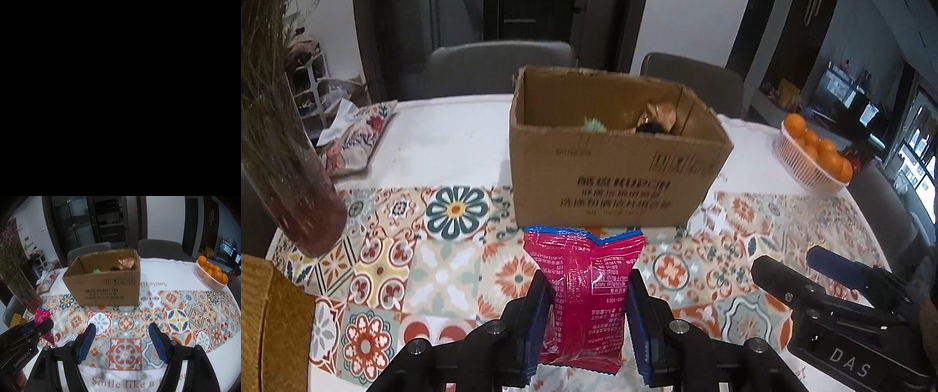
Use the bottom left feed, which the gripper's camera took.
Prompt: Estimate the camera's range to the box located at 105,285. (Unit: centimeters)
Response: 25.3 cm

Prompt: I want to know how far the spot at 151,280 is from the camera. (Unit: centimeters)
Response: 41.3 cm

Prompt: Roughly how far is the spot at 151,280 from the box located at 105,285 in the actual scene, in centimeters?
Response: 25.1 cm

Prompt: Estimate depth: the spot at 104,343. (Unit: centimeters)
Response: 25.5 cm

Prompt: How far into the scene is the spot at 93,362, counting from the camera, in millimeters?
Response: 218 mm

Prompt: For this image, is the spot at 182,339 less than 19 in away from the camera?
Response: yes

